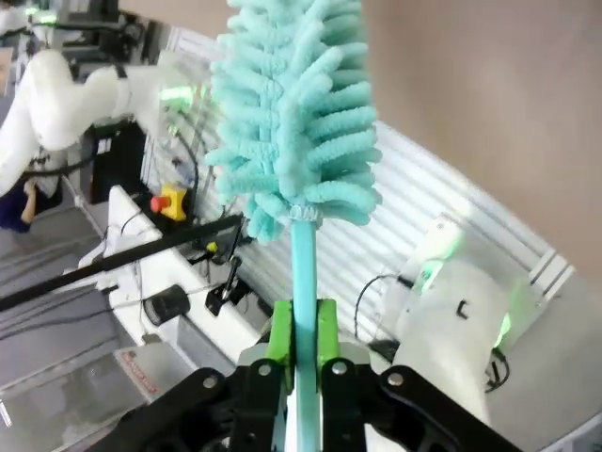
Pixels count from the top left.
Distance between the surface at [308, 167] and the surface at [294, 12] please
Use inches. ~3 inches
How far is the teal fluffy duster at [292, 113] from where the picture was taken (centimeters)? ~12 centimeters
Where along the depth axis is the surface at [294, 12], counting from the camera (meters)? ~0.12 meters
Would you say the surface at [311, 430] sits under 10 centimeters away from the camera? Nope
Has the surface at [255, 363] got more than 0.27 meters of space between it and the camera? Nope
